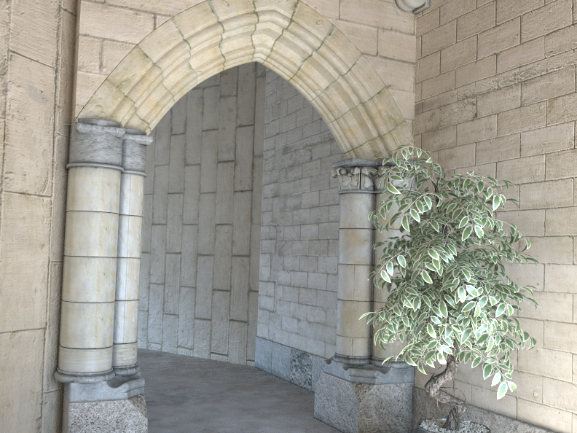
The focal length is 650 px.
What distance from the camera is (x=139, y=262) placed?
3578 mm

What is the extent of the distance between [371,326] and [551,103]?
1.75 metres

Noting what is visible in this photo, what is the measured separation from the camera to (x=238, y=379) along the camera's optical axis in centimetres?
569

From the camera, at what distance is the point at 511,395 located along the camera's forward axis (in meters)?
3.34

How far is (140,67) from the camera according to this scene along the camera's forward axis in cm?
348

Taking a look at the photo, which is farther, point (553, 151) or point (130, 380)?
point (130, 380)

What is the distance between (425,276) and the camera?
2.70 m

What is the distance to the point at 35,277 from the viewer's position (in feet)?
10.7

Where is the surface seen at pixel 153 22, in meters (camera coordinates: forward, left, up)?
(3.52, 0.74, 1.06)

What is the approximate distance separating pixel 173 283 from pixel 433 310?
485 centimetres

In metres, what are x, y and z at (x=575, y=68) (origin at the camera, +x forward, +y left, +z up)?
(3.10, -1.36, 0.70)

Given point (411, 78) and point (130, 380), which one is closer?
point (130, 380)

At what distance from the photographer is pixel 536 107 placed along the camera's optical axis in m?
3.30

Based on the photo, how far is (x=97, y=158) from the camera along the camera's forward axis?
3297 millimetres

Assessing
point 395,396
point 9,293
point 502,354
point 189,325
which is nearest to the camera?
point 9,293

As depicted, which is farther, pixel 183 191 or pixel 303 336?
pixel 183 191

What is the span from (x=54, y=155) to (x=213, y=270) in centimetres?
358

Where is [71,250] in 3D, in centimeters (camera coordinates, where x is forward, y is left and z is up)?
(328, 111, -17)

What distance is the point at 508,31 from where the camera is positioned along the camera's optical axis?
351 centimetres

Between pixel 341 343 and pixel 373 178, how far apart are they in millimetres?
1087

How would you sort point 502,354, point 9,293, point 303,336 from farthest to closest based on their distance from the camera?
point 303,336
point 502,354
point 9,293

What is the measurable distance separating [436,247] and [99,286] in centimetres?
170

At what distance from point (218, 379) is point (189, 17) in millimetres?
3261
